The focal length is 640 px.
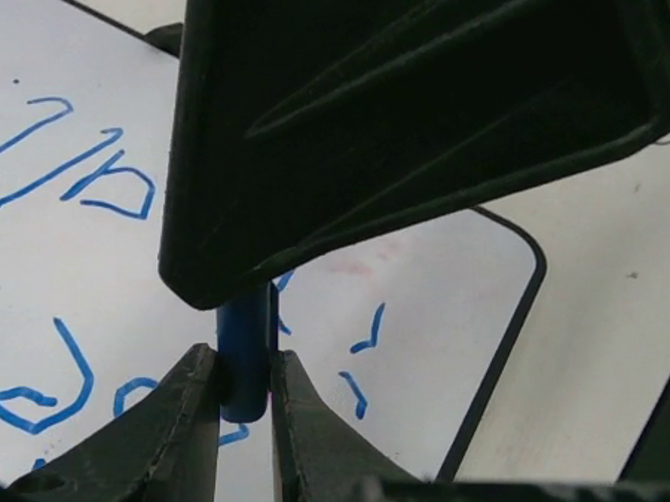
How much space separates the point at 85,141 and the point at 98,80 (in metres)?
0.055

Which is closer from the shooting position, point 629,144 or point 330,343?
point 629,144

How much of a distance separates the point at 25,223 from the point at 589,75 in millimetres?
236

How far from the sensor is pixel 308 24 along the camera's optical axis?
0.278 feet

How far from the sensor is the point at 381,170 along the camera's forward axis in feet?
0.326

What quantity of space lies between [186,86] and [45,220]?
20.3cm

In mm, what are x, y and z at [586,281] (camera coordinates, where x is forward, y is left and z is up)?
(358, -133, -17)

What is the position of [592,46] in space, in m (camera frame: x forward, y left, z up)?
(0.082, -0.031, 0.025)

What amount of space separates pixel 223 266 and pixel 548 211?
0.296 metres

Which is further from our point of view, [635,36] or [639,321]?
[639,321]

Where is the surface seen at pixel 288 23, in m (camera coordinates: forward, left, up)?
(0.084, 0.006, 0.029)

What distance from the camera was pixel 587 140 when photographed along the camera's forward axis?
8.6 cm

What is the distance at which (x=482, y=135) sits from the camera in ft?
0.308

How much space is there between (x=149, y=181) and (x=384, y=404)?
0.148m

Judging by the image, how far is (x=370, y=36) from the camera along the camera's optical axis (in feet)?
0.283

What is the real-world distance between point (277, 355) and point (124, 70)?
0.275 meters

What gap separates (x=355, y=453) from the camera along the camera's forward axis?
84 mm

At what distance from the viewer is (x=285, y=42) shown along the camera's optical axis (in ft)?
0.282

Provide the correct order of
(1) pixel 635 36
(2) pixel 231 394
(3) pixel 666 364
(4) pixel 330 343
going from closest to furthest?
(1) pixel 635 36 < (2) pixel 231 394 < (4) pixel 330 343 < (3) pixel 666 364

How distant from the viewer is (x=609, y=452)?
1.086ft

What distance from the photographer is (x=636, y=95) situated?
0.082 metres

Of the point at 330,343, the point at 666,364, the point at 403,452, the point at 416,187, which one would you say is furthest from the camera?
the point at 666,364

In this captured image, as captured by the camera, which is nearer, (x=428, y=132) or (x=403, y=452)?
(x=428, y=132)
